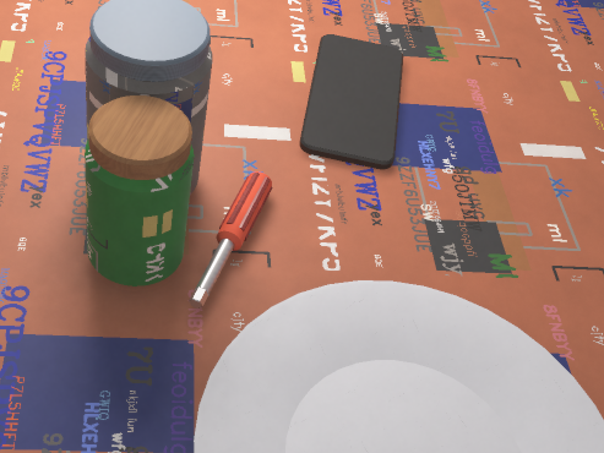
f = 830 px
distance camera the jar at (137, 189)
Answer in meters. roughly 0.447 m
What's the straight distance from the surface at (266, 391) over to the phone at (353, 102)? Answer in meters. roughly 0.276 m
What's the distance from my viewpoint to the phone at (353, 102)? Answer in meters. roughly 0.662 m
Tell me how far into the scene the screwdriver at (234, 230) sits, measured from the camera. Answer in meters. roughly 0.539 m
